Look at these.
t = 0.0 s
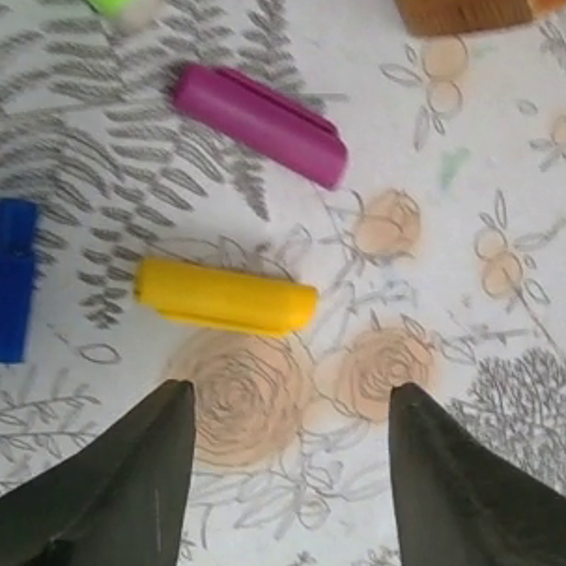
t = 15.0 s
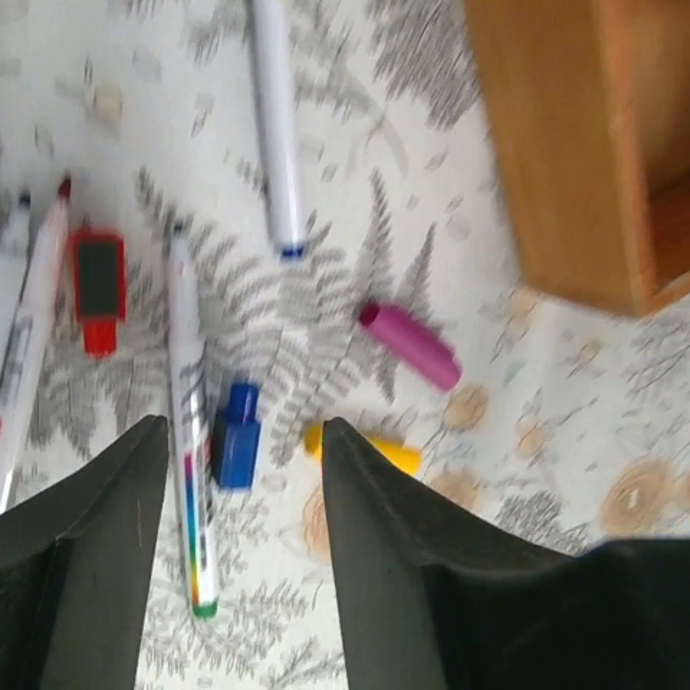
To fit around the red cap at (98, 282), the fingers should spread 1.3 cm.
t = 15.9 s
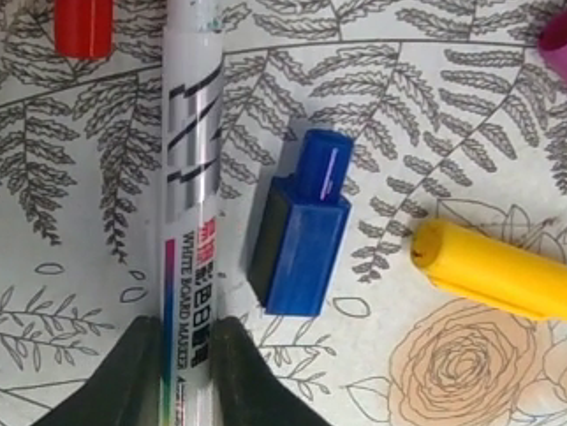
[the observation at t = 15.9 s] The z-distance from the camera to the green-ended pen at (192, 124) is 12.5 cm.
